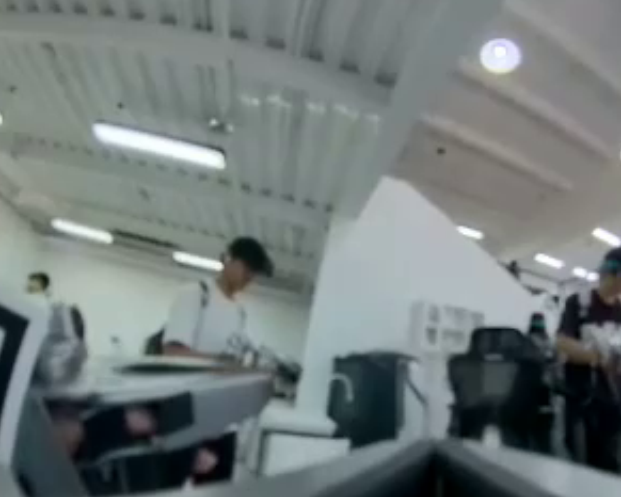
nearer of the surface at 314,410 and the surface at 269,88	The surface at 269,88.
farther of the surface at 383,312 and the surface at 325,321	The surface at 383,312.
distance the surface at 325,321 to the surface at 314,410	2.8 feet.
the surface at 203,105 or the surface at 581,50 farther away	The surface at 581,50.
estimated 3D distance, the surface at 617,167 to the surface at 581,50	10.7 feet.
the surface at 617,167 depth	16.2 feet.
